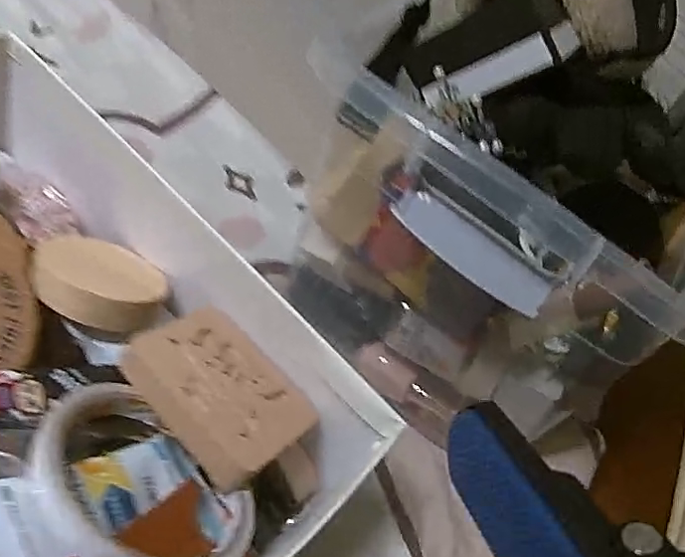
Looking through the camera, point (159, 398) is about 9 inches away.
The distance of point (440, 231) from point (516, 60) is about 5 inches.
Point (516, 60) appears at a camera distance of 13 inches.
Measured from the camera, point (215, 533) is 8 inches away.
